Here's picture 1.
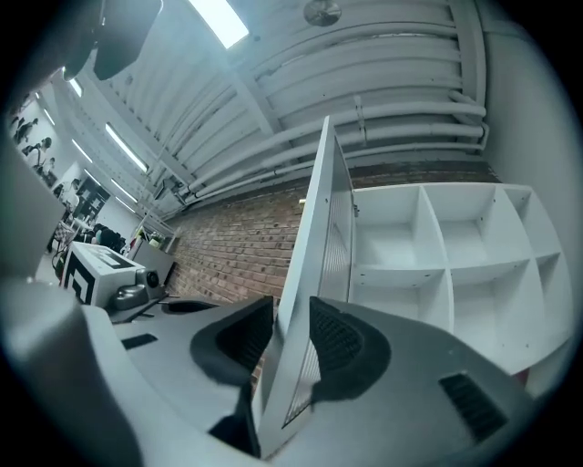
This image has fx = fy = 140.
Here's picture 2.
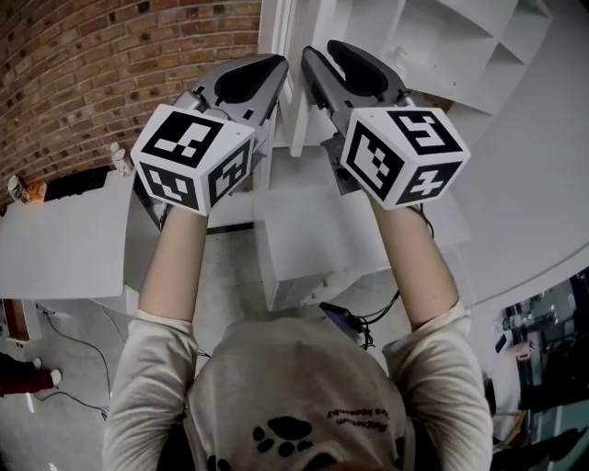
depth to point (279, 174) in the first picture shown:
126.6cm
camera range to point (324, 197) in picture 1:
16.2cm
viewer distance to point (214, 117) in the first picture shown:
115.8cm
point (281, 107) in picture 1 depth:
101.4cm
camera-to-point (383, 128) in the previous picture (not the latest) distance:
68.5cm
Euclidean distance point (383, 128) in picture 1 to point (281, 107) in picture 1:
90.4cm
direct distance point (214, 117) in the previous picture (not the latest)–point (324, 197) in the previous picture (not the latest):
182.7cm
